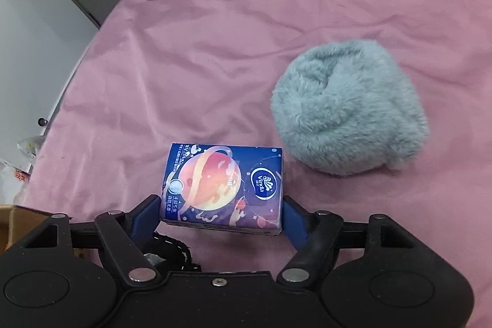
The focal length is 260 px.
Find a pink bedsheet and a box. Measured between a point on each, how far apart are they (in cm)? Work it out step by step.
Pink bedsheet: pixel (191, 67), depth ≈ 26.2 cm
Box: pixel (215, 186), depth ≈ 13.0 cm
Offset across the image ≈ 9.9 cm
Depth offset = 26.2 - 13.0 = 13.2 cm
Total distance = sqrt(offset across the image^2 + depth offset^2) = sqrt(9.9^2 + 13.2^2) = 16.5 cm
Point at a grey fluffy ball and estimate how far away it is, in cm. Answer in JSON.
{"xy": [349, 113], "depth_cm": 11.1}
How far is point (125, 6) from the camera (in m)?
0.402
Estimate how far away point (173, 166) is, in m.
0.142
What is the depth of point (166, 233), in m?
0.190
